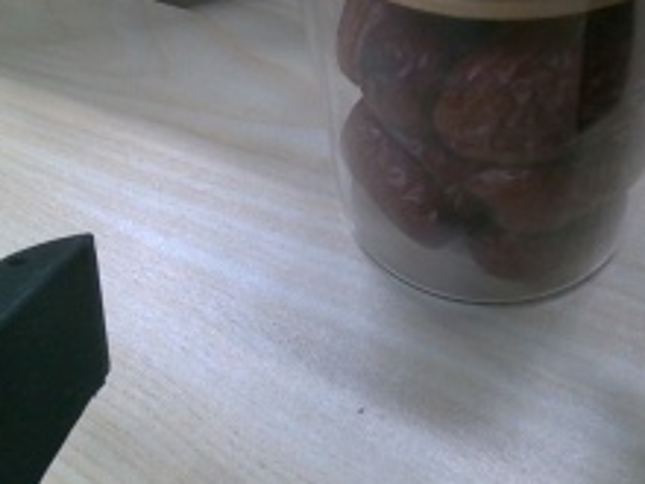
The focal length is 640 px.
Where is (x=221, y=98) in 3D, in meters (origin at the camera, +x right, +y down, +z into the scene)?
(-0.024, -0.035, 0.154)

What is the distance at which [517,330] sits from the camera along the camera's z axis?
0.111m

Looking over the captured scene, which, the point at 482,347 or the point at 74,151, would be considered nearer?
the point at 482,347

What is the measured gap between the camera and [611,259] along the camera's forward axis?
115mm

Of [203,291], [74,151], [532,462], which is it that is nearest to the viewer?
[532,462]

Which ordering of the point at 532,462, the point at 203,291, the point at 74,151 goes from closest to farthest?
the point at 532,462, the point at 203,291, the point at 74,151

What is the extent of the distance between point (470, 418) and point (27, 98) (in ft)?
0.441

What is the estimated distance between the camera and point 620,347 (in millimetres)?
107

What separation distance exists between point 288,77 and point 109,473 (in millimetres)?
95

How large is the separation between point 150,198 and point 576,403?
0.094 m

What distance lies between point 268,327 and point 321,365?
0.042 feet

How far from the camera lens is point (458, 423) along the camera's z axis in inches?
4.13

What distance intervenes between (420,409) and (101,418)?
56 millimetres

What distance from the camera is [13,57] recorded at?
0.175 metres

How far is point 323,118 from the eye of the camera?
0.145 metres

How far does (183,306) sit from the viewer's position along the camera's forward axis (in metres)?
0.125

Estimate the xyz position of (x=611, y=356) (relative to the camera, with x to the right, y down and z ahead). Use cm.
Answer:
(4.9, 1.9, 10.6)

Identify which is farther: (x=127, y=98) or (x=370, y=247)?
(x=127, y=98)

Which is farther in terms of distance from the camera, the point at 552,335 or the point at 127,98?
the point at 127,98

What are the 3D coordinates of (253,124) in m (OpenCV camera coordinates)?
(-0.016, -0.027, 0.147)

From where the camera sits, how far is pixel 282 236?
0.130 metres

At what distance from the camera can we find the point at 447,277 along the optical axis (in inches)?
4.27

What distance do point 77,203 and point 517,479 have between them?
0.347 ft
